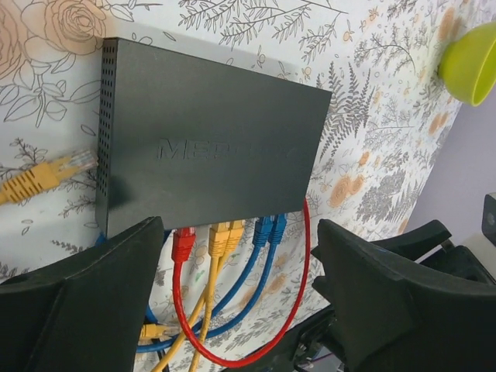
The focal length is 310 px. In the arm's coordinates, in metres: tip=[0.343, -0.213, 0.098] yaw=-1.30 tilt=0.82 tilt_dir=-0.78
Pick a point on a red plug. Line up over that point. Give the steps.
Red plug: pixel (184, 235)
Spot straight below the gripper: (185, 190)
Offset right in the image: about 0.002 m
Offset up in the image: about -0.039 m
Image right, in the arm's axes = (cos(yaw), sin(yaw)) = (cos(-1.30), sin(-1.30)) = (0.267, -0.964)
Image up, in the arm's axes = (-sin(yaw), cos(yaw)) = (0.964, 0.267)
Move = offset right * image right + offset up * image up = 0.002 * (0.267, -0.964) + (-0.039) * (0.964, 0.267) = (-0.037, -0.012) m
New position = tip + move = (0.343, -0.213) + (-0.037, -0.012) = (0.306, -0.225) m
Length of the move = sqrt((-0.037)^2 + (-0.012)^2) = 0.039 m
Lined up before moving (within 0.02 m)? 0.039 >= 0.02, so no
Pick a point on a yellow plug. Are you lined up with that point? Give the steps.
Yellow plug: pixel (45, 176)
Spot straight below the gripper: (185, 190)
Offset right in the image: about -0.063 m
Offset up in the image: about 0.022 m
Image right, in the arm's axes = (cos(yaw), sin(yaw)) = (cos(-1.30), sin(-1.30)) = (0.267, -0.964)
Image up, in the arm's axes = (-sin(yaw), cos(yaw)) = (0.964, 0.267)
Move = offset right * image right + offset up * image up = -0.063 * (0.267, -0.964) + 0.022 * (0.964, 0.267) = (0.004, 0.067) m
New position = tip + move = (0.343, -0.213) + (0.004, 0.067) = (0.347, -0.146) m
Length of the move = sqrt(0.004^2 + 0.067^2) = 0.067 m
Lined up (within 0.02 m)? 0.067 >= 0.02, so no
